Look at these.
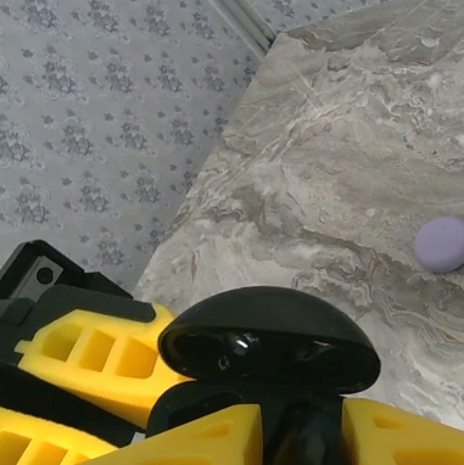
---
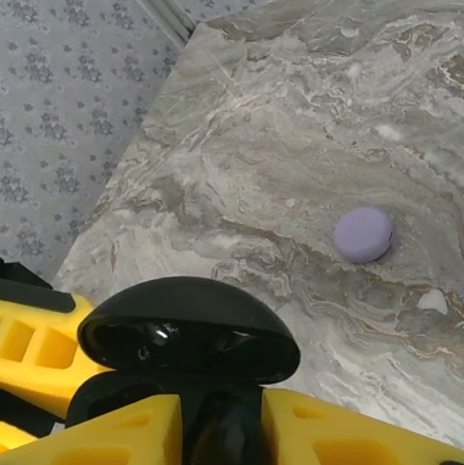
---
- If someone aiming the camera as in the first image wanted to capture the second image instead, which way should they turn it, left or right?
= right
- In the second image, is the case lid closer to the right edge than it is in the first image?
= no
